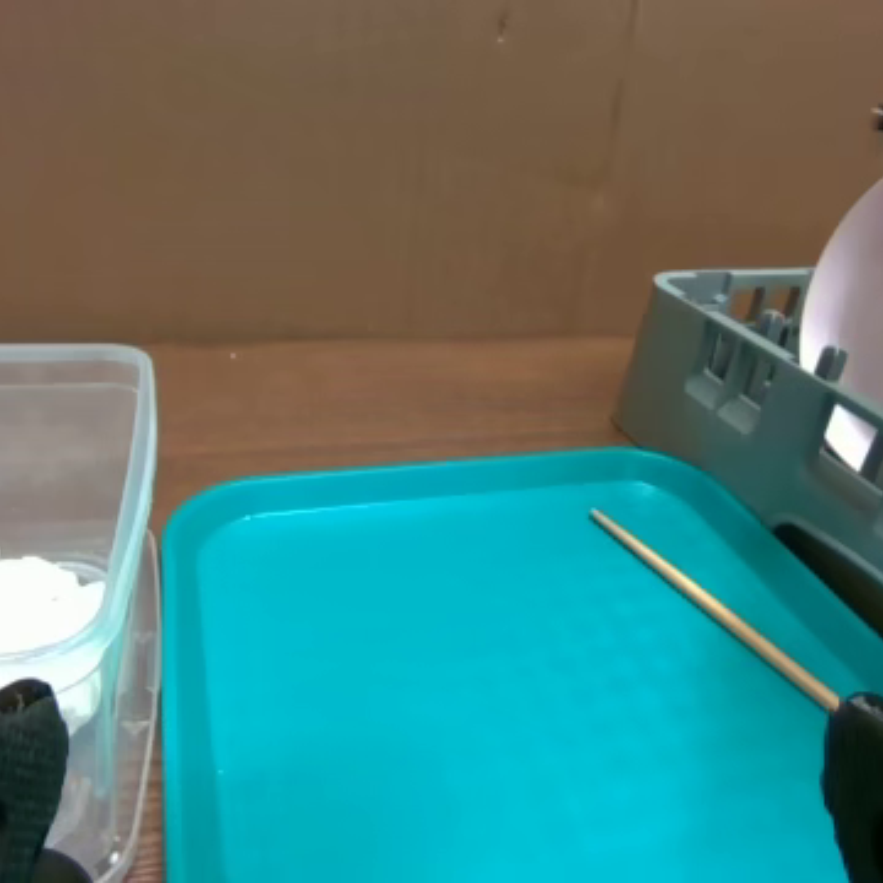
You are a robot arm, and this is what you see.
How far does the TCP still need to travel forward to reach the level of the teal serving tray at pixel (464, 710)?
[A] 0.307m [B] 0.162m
B
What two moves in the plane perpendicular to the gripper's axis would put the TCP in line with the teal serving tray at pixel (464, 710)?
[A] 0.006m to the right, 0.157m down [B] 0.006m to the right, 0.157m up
A
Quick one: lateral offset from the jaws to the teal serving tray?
0.006m to the right
